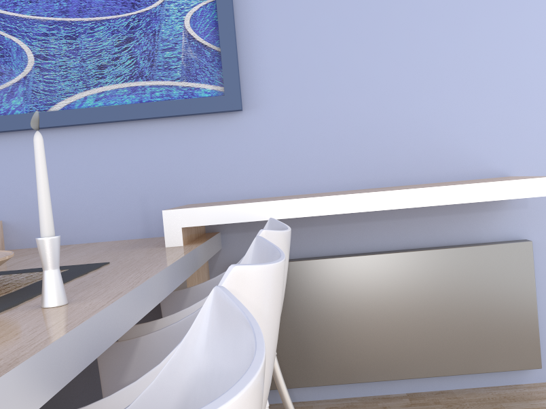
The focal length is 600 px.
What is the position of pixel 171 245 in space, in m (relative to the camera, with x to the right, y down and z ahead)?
(-0.33, 0.13, 1.99)

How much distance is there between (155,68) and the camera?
2358 millimetres

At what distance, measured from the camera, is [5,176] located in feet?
8.12

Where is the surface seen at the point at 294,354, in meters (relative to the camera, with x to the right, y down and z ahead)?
(0.08, 0.59, 2.37)

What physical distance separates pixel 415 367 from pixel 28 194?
1.70 metres

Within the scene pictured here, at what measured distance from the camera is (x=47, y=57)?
2.38 m

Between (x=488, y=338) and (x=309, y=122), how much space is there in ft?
3.61

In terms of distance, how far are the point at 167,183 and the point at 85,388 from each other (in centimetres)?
91

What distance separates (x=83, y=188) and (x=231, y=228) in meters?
0.62

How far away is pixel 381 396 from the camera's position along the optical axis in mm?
2428

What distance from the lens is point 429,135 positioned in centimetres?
239

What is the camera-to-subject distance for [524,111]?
7.76ft

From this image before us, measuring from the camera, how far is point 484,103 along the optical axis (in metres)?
2.37

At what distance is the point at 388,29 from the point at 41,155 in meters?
1.68

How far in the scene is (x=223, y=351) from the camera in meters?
0.64

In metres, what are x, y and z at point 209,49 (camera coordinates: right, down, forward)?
(-0.25, -0.60, 2.35)

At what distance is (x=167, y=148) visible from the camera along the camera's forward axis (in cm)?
244

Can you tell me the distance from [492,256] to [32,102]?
1890mm
